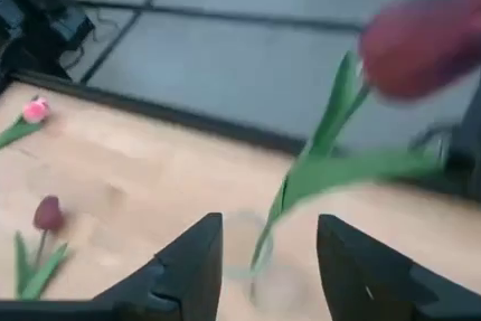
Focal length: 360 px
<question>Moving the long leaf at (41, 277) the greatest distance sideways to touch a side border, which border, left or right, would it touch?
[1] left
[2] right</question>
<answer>[2] right</answer>
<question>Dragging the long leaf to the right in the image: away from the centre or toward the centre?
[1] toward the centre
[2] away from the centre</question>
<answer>[1] toward the centre</answer>
